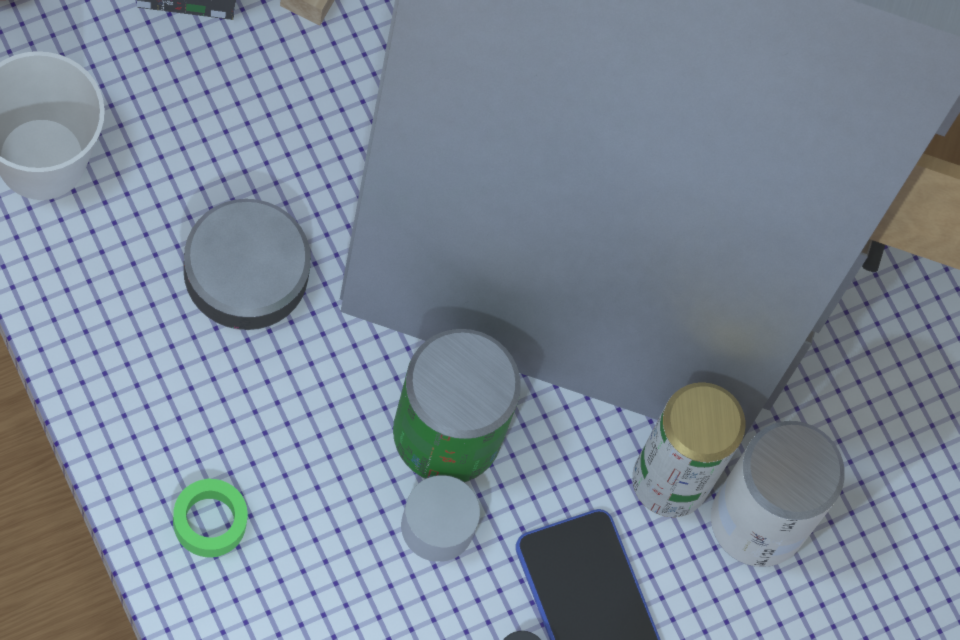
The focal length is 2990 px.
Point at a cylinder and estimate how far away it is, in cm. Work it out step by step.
Position in the image: (440, 518)
Edge pixels: (426, 559), (453, 477)
Apparent size = sqrt((453 - 426)^2 + (559 - 477)^2) = 86 px
Actual size ≈ 5.7 cm
Depth = focal length * actual size / apparent size = 2990 * 5.7 / 86 = 198.2 cm
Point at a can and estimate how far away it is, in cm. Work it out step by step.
Position in the image: (688, 449)
Edge pixels: (653, 428), (722, 471)
Apparent size = sqrt((722 - 653)^2 + (471 - 428)^2) = 81 px
Actual size ≈ 5.2 cm
Depth = focal length * actual size / apparent size = 2990 * 5.2 / 81 = 192.0 cm
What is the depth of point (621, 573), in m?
1.99
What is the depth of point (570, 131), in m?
1.67
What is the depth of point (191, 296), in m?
2.02
